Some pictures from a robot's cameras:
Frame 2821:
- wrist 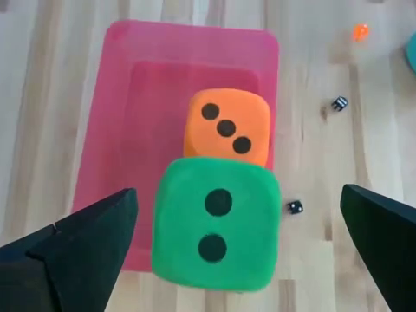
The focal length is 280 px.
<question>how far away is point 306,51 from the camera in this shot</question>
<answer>14.4 inches</answer>
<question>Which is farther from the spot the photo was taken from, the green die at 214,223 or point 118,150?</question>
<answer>point 118,150</answer>
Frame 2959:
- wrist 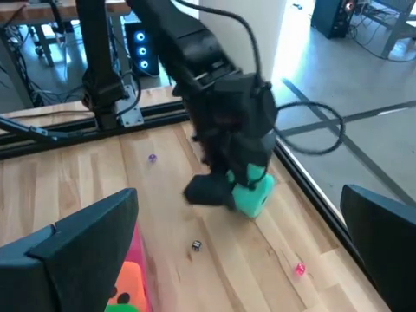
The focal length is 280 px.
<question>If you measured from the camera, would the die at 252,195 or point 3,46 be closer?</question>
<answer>the die at 252,195</answer>
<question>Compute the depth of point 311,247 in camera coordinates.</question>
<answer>20.5 inches</answer>
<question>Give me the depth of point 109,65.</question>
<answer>23.0 inches</answer>
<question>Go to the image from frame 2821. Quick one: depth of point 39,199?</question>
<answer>13.2 inches</answer>
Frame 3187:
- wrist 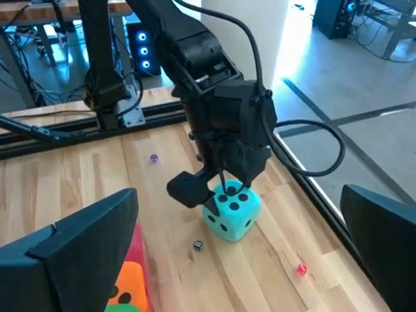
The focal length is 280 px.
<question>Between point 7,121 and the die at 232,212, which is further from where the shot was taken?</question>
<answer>point 7,121</answer>
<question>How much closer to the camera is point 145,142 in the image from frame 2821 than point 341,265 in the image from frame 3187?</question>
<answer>5.8 inches</answer>
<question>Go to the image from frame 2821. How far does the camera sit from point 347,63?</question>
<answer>14.2 inches</answer>
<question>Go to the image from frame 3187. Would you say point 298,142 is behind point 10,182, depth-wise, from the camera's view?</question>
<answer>yes</answer>
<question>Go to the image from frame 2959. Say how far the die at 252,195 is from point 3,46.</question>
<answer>60.2 inches</answer>
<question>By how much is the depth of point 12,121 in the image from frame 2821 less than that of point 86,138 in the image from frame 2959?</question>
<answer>13.7 inches</answer>
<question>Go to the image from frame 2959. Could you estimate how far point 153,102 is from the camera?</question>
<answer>32.3 inches</answer>
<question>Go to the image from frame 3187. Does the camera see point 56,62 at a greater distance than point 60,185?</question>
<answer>yes</answer>
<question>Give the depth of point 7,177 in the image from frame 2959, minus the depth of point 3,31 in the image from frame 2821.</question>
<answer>9.6 inches</answer>
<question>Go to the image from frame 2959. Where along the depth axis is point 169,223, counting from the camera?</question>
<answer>21.8 inches</answer>
